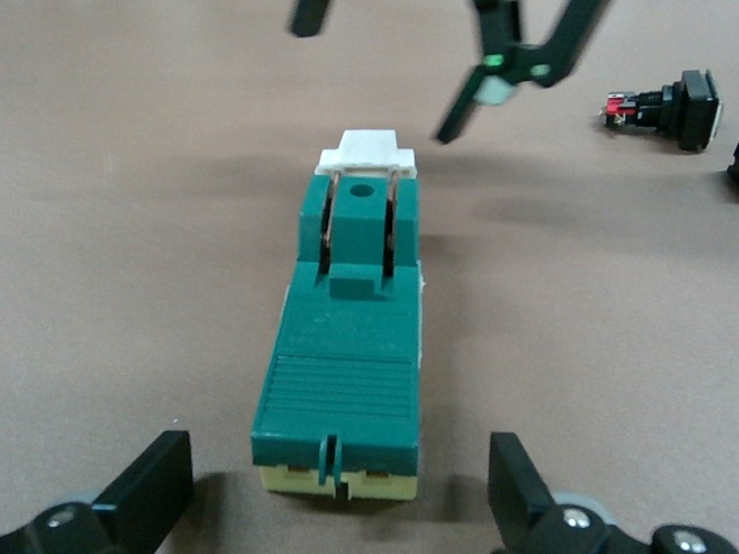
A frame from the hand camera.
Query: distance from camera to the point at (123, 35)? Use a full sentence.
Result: The point at (123, 35) appears at a camera distance of 0.48 m.
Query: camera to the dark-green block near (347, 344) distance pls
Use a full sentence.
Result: From the lens, the dark-green block near (347, 344) is about 0.15 m away.
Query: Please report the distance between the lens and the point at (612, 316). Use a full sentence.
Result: Along the camera's viewing axis, the point at (612, 316) is 0.20 m out.
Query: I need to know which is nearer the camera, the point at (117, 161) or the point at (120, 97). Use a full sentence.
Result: Of the point at (117, 161) and the point at (120, 97), the camera is closer to the point at (117, 161).
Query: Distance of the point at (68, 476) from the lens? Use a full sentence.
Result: The point at (68, 476) sits 0.15 m from the camera.
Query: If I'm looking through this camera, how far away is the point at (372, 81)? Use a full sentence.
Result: The range from the camera to the point at (372, 81) is 0.39 m.
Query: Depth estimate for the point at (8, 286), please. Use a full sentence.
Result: Relative to the camera, the point at (8, 286) sits at a depth of 0.21 m.
